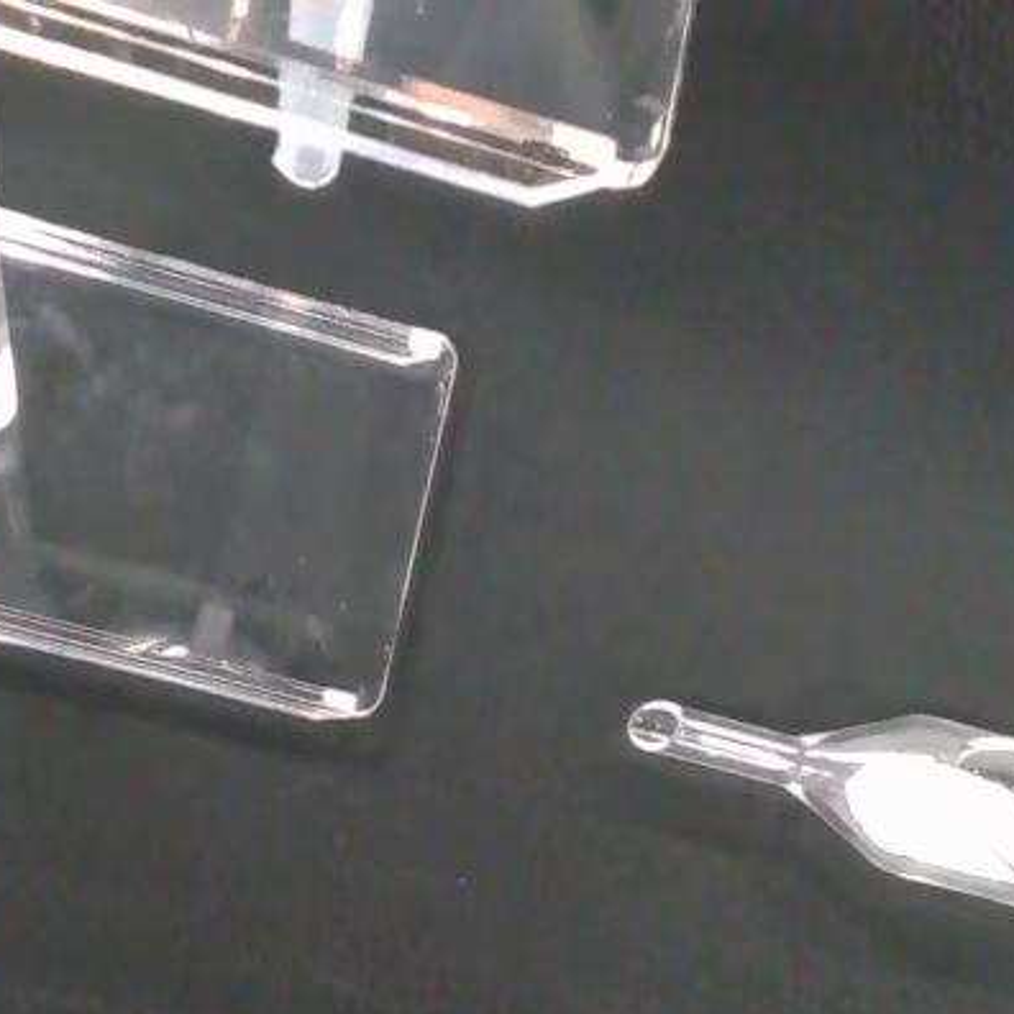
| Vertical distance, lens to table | 32.2 centimeters |
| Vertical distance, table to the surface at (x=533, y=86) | 18.4 centimeters |
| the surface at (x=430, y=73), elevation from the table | 18.4 centimeters |
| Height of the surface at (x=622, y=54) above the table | 18.5 centimeters |
